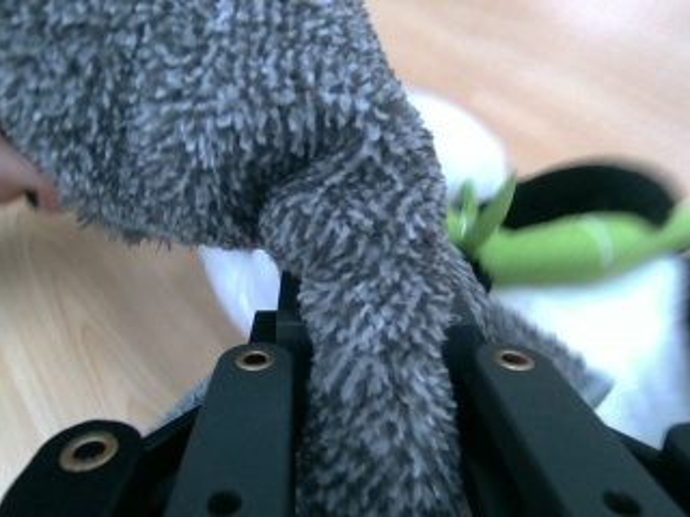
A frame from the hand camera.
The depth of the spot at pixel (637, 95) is 30.0 centimetres.
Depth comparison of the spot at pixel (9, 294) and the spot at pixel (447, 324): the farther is the spot at pixel (9, 294).
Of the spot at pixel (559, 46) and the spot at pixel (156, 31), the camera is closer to the spot at pixel (156, 31).
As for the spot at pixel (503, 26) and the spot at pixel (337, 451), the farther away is the spot at pixel (503, 26).
